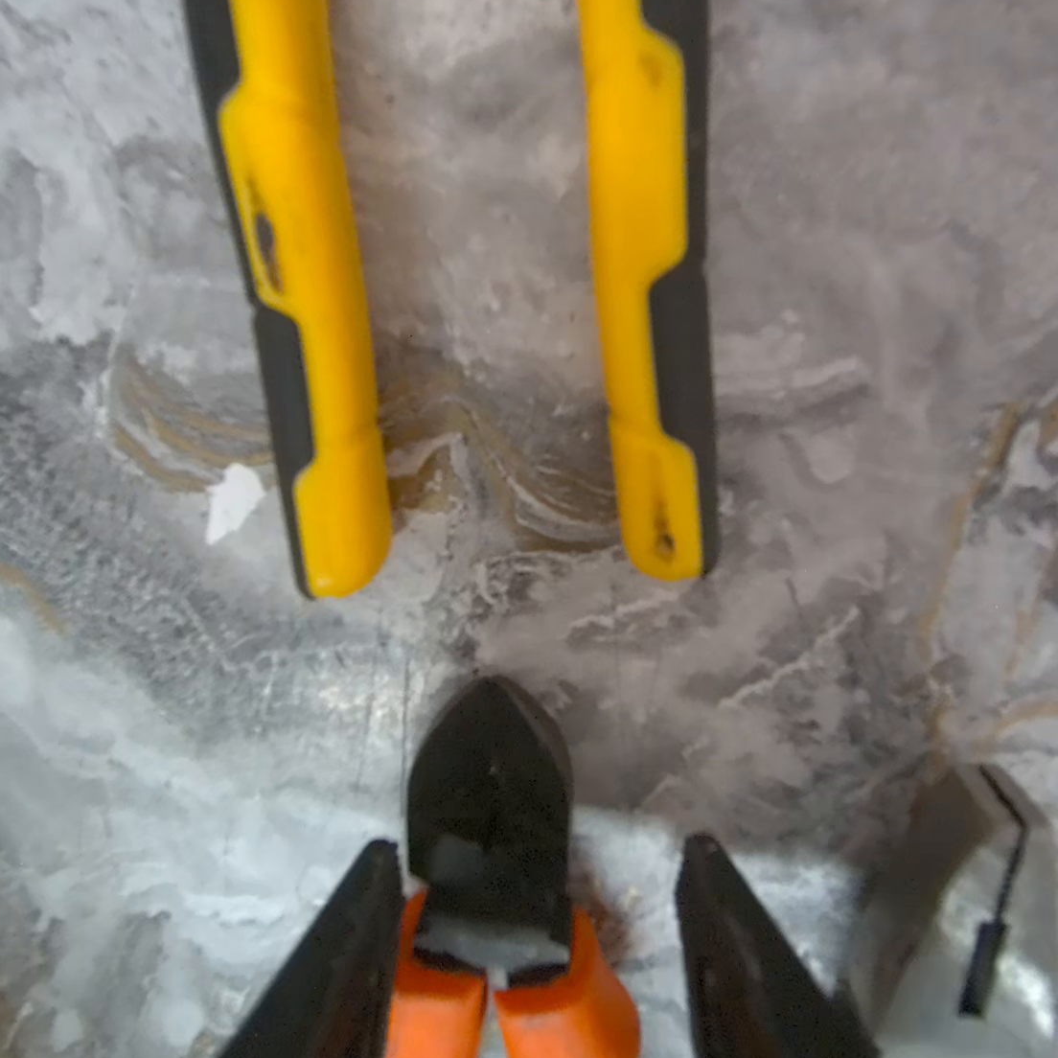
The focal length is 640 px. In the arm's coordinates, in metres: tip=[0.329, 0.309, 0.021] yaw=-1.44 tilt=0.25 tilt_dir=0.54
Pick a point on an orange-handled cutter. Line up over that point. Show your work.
Orange-handled cutter: at (489, 789)
Where the gripper would land: (552, 878)
Offset right in the picture ≈ -0.009 m
Offset up in the picture ≈ 0.016 m
Picture right, in the arm's axes = (cos(yaw), sin(yaw)) = (cos(-1.44), sin(-1.44)) = (0.130, -0.991)
Picture up, in the arm's axes = (-sin(yaw), cos(yaw)) = (0.991, 0.130)
Move = offset right × picture right + offset up × picture up = -0.009 × (0.130, -0.991) + 0.016 × (0.991, 0.130) = (0.015, 0.011) m
New position = tip + move = (0.329, 0.309) + (0.015, 0.011) = (0.344, 0.320) m
Length of the move = √(0.015² + 0.011²) = 0.019 m
Lined up to begin with (within 0.02 m)? 0.019 < 0.02, so yes
